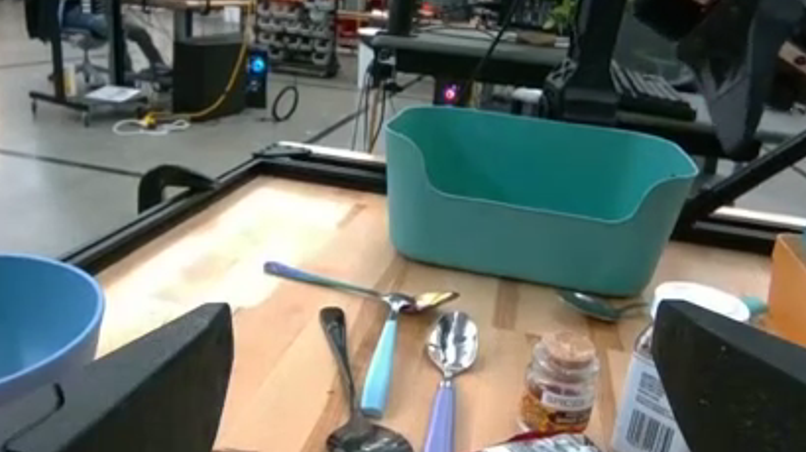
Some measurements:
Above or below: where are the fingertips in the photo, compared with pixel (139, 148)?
below

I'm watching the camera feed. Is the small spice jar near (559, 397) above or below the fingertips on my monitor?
below

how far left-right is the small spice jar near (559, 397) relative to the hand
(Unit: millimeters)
right by 87

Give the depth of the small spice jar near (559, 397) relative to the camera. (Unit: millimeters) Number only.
361

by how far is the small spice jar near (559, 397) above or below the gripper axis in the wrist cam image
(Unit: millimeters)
down by 164

